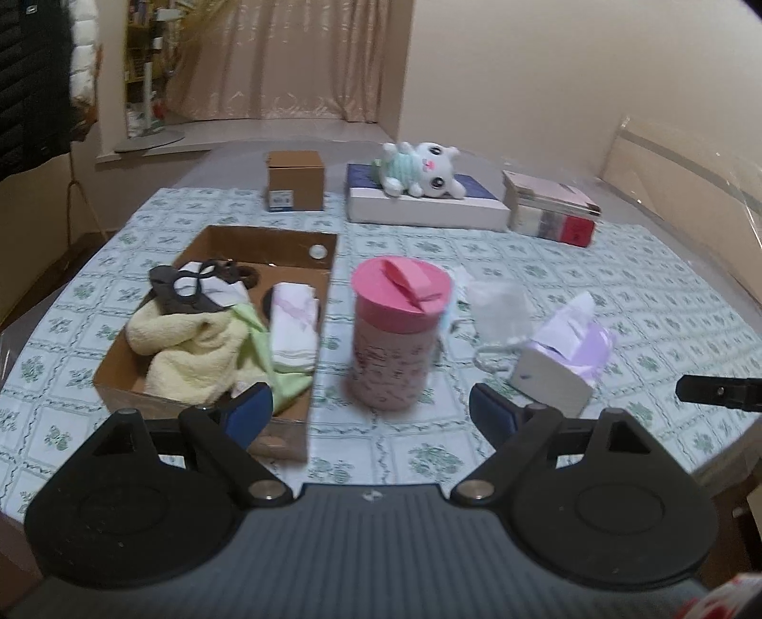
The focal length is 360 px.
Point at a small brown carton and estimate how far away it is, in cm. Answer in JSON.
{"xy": [295, 181], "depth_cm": 70.6}
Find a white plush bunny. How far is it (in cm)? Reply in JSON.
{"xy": [423, 169], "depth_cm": 69.1}
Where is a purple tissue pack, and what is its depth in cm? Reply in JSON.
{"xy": [566, 352], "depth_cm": 34.3}
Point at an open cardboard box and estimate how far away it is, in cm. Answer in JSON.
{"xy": [305, 245], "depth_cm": 53.3}
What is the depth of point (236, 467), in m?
0.066
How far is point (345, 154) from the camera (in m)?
1.175
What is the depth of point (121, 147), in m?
1.289
